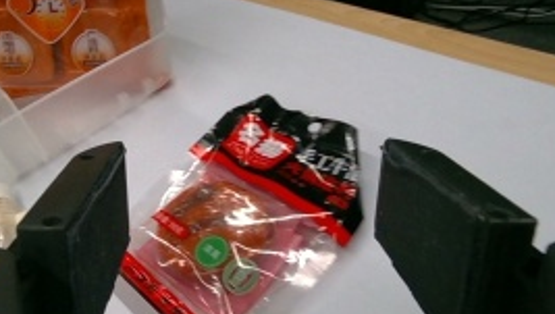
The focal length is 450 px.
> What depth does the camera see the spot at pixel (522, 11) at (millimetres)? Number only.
1738
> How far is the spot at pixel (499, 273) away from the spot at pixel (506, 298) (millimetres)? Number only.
5
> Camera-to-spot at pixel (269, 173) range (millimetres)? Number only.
265
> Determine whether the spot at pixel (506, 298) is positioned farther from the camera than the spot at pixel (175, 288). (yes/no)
No
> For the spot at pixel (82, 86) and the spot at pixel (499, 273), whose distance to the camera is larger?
spot at pixel (82, 86)
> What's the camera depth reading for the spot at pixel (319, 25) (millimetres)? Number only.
432
